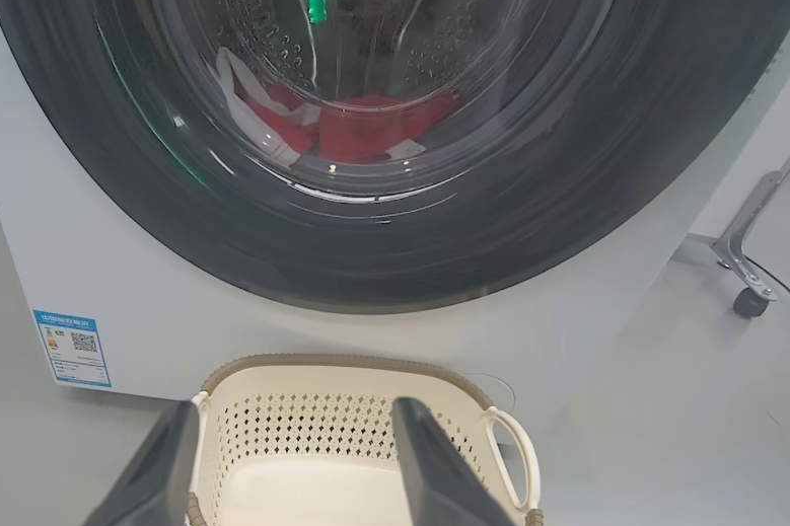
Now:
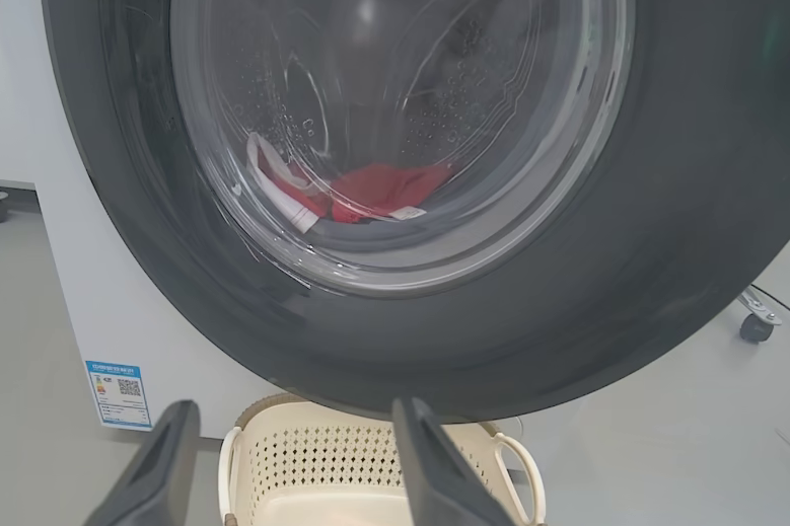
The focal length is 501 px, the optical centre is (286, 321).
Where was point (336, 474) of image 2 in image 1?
[312, 444]
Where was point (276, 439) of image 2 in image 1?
[248, 405]
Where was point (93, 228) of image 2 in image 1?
[35, 154]
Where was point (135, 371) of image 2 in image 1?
[90, 324]
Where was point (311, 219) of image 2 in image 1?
[294, 154]
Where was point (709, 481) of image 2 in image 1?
[698, 461]
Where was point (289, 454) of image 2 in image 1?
[262, 421]
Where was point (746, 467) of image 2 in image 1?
[736, 447]
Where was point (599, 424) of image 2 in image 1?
[590, 397]
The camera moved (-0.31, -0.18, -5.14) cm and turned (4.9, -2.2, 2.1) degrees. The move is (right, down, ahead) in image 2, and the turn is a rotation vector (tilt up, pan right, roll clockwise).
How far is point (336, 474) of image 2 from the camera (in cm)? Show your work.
Same point in image 1: (312, 444)
Lens distortion: small
Without the rotation = (312, 444) rotated by (-4.9, 2.2, -2.1) degrees = (338, 490)
Parallax in y = 490 - 474 = 16 px
Pixels from centre = 490 - 321 = 169 px
Depth = (focal length * move down - pixels from centre * move ahead) / parallax = (501 * (-0.18) - 169 * (-5.14)) / 16 = (-90.18 - (-868.66)) / 16 = 778.48 / 16 = 48.7 cm
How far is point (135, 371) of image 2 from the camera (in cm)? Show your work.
Same point in image 1: (90, 324)
Lens distortion: small
Without the rotation = (90, 324) rotated by (-4.9, 2.2, -2.1) degrees = (112, 373)
Parallax in x = 112 - 135 = -23 px
Pixels from centre = 112 - 286 = -174 px
Depth = (focal length * move right - pixels from centre * move ahead) / parallax = (501 * (-0.31) - (-174) * (-5.14)) / (-23) = (-155.31 - 894.36) / (-23) = -1049.67 / (-23) = 45.6 cm
